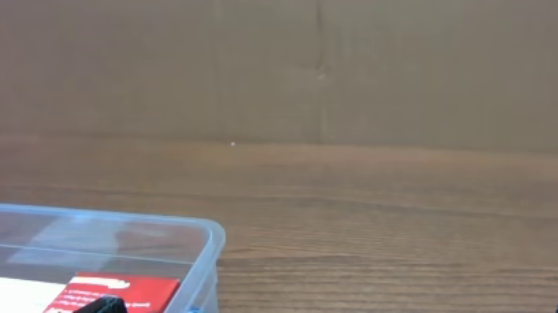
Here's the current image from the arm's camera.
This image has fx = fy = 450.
What's farther from the viewpoint: pixel (538, 126) or pixel (25, 274)? Answer: pixel (538, 126)
Find the depth of the brown cardboard wall at (338, 28). In centimeters, please. Answer: 58.8 cm
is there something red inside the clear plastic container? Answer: yes, there is
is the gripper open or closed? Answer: you can't tell, since the gripper's jaws aren't clearly visible in this photo.
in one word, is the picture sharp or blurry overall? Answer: blurry
